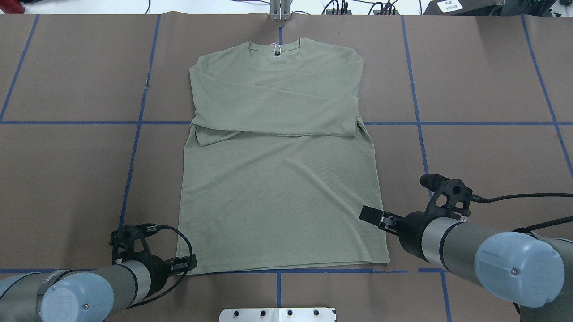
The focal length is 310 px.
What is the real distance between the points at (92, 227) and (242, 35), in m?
0.710
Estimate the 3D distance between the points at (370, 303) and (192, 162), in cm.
57.2
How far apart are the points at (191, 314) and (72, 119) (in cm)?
64.1
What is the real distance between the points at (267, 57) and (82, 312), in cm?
79.5
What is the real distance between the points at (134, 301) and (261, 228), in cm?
33.9
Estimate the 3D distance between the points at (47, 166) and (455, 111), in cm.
116.4
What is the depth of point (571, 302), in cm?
36.9
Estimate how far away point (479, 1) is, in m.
1.131
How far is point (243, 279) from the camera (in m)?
0.749
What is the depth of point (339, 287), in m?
0.744
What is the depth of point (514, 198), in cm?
82.5
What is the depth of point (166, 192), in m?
0.823
